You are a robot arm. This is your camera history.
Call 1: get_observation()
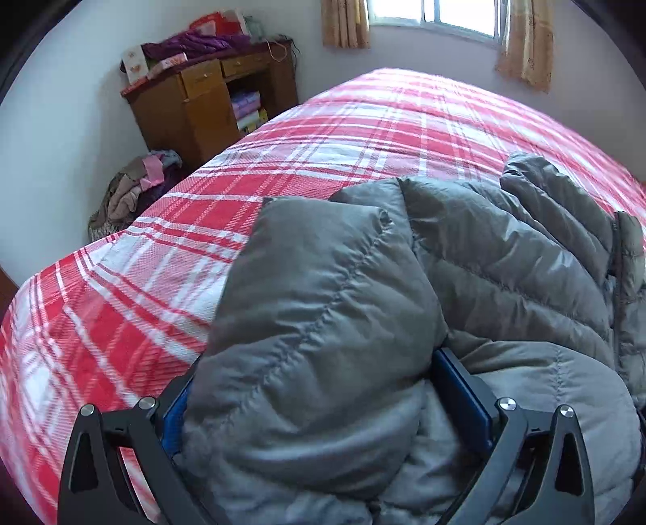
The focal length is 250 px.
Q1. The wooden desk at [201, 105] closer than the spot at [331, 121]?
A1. no

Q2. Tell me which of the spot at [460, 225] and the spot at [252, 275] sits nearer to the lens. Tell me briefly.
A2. The spot at [252, 275] is closer.

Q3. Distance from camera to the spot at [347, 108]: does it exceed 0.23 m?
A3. yes

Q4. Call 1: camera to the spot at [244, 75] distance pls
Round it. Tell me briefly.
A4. It's about 1.04 m away.

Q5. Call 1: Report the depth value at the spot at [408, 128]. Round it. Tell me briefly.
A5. That's 0.25 m.

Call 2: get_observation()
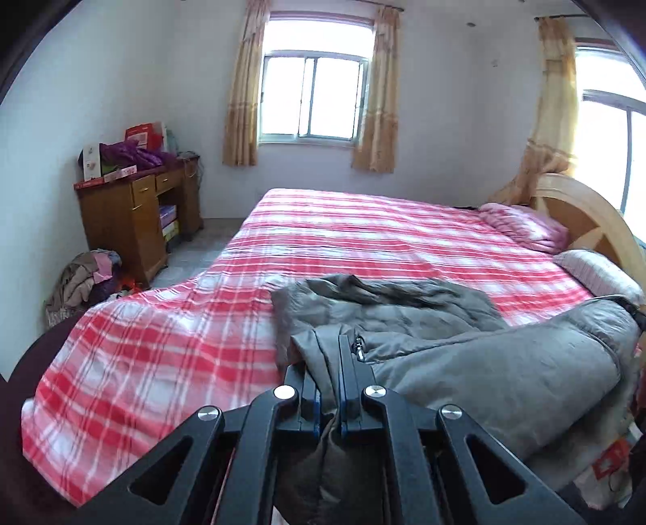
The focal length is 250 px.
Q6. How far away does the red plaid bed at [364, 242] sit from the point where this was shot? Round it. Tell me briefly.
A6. 0.78 m, roughly.

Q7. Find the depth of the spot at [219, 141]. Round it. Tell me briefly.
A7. 1.90 m, roughly.

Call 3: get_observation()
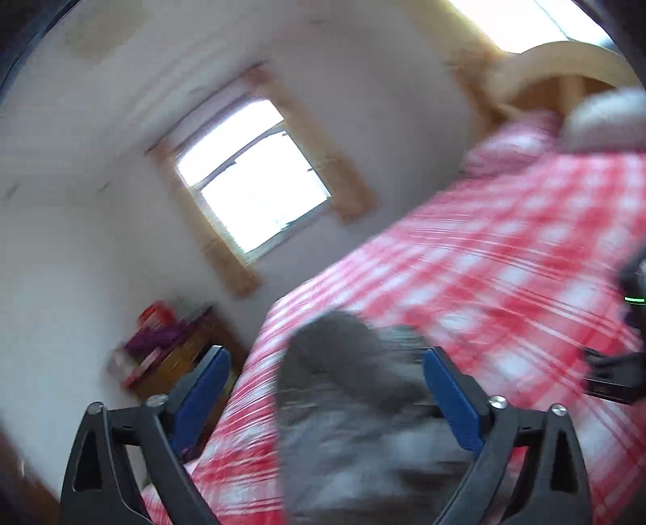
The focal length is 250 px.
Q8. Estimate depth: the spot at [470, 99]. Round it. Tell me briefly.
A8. Depth: 1.03 m.

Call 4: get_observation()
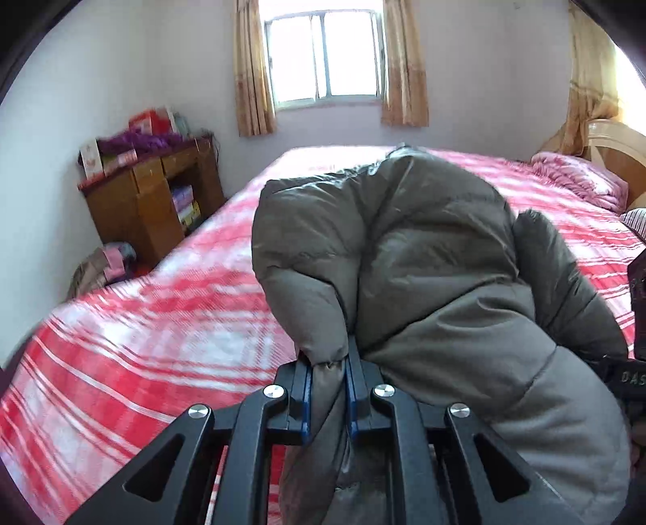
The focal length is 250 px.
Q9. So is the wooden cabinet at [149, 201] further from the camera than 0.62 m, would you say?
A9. yes

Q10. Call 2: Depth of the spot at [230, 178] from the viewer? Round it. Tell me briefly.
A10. About 2.08 m.

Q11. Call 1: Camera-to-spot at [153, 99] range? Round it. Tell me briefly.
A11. The camera is 0.81 m from the spot at [153, 99].

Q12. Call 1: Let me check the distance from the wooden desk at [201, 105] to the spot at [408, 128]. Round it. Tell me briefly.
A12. roughly 1.17 m

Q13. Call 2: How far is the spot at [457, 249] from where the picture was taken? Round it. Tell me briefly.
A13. I'd say 0.81 m.

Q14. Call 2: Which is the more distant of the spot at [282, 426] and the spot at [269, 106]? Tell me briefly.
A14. The spot at [269, 106] is more distant.

